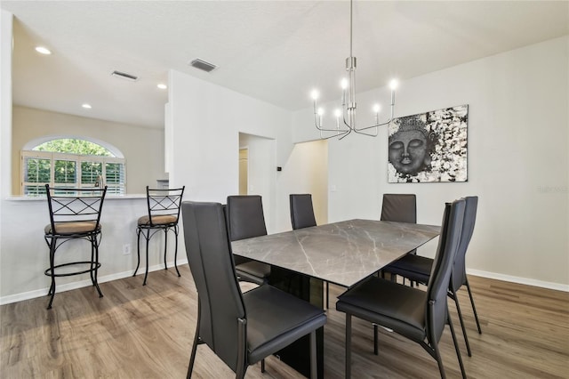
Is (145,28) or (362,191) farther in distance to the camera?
(362,191)

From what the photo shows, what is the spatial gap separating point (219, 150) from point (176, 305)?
2.32 meters

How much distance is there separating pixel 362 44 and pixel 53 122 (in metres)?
6.29

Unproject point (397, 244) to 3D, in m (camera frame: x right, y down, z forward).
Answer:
(0.76, 0.37, 1.67)

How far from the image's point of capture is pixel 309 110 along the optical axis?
16.3ft

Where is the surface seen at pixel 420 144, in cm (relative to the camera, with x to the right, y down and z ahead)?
(193, -63, 354)

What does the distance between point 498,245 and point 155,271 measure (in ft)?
14.2

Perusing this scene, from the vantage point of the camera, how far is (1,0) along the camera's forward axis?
2117mm

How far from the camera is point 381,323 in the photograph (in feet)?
4.05

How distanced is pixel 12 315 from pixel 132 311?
0.98 meters

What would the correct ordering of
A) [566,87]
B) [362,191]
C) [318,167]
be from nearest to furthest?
[566,87], [362,191], [318,167]

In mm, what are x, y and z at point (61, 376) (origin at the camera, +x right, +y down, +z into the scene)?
(-1297, 1090, 1457)

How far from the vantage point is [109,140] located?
19.8 feet

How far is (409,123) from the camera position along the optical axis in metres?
3.65

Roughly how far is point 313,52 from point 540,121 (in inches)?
104

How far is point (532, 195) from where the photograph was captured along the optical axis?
111 inches

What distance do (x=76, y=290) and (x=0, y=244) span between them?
0.78 m

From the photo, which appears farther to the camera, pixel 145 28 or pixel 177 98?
pixel 177 98

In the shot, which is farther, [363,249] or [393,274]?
[393,274]

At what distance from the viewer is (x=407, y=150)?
3.66m

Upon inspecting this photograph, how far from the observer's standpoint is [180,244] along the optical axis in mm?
3604

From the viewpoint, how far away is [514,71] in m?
2.92

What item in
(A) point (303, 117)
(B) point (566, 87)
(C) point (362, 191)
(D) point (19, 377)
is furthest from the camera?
(A) point (303, 117)
